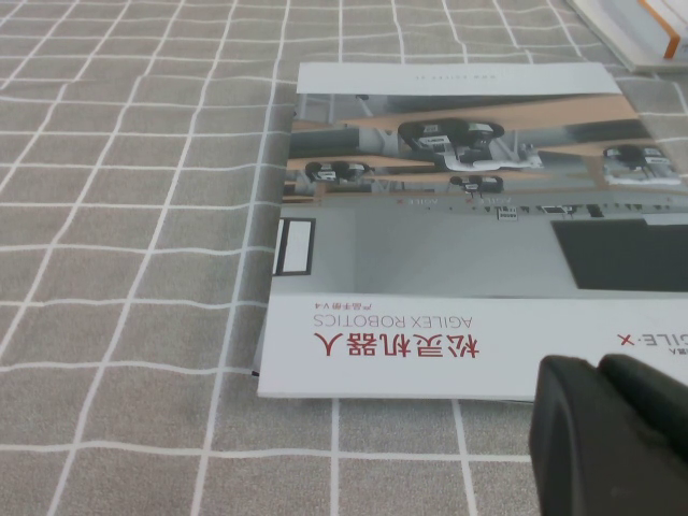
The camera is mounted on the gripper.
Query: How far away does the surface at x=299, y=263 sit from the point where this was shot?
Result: Its depth is about 11.7in.
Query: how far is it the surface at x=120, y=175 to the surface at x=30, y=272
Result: 3.4in or so.
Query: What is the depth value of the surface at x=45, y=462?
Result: Approximately 9.7in.
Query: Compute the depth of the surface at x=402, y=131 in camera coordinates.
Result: Approximately 15.2in.
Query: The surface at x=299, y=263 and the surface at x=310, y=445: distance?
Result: I get 3.3in.
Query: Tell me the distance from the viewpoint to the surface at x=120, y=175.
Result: I'd estimate 15.4in.
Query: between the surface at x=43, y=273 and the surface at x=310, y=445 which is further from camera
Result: I think the surface at x=43, y=273.
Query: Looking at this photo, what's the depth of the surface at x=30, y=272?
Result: Its depth is about 12.9in.
